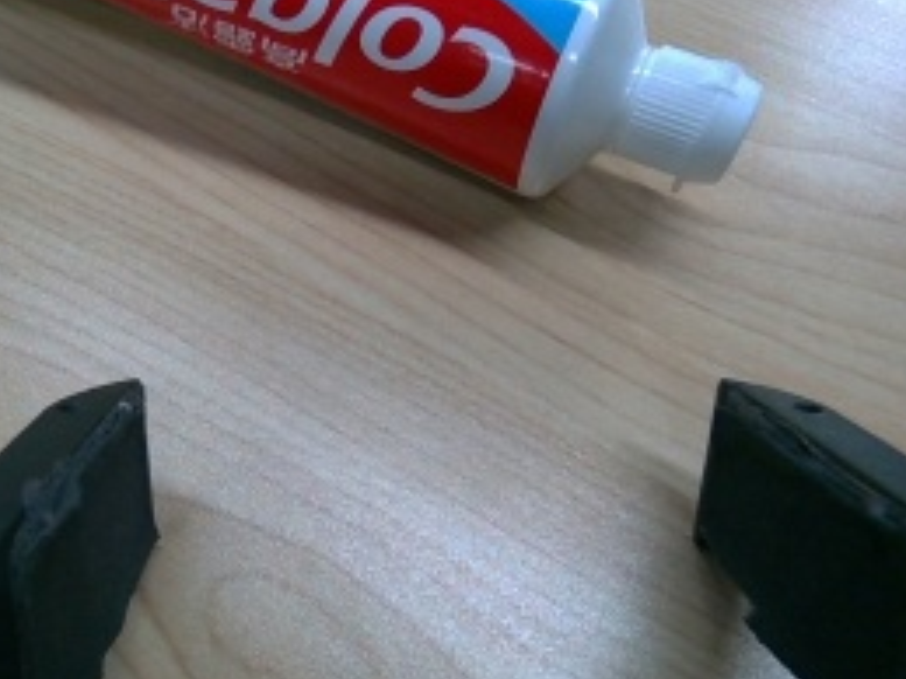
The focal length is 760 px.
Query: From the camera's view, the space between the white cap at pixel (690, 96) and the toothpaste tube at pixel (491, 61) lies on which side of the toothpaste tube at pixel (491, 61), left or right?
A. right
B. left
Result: A
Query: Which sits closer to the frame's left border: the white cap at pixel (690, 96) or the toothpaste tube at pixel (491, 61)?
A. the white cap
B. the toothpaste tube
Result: B
